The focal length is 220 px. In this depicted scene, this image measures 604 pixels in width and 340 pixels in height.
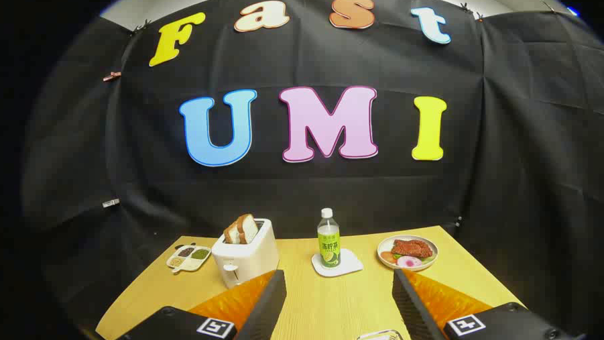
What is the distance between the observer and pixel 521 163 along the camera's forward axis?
0.56 meters

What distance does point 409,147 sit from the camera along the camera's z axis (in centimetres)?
81.6

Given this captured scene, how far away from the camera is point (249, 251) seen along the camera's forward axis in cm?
48.7

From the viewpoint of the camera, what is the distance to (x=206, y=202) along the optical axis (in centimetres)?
91.3

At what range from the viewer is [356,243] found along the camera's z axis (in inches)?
29.27

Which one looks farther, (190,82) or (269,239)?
(190,82)

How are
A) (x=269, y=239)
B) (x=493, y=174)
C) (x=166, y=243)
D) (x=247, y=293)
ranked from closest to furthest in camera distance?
(x=247, y=293)
(x=269, y=239)
(x=493, y=174)
(x=166, y=243)

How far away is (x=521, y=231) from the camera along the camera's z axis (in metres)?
0.53

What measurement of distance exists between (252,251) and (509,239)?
1.03 metres

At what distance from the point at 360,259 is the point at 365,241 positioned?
5.09 inches

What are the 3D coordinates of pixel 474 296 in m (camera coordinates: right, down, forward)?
(0.406, 0.354, 0.322)

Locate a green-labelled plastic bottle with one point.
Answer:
[328, 238]

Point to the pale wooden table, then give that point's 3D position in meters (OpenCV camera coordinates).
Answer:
[322,314], at (0.031, 0.382, 0.406)

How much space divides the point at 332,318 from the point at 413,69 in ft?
3.35

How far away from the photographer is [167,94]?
811 millimetres

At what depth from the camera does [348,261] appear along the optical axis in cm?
61.0

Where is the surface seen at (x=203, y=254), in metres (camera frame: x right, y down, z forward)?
(-0.394, 0.352, 0.727)

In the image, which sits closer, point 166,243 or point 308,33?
point 308,33

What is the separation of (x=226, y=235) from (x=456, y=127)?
1003mm
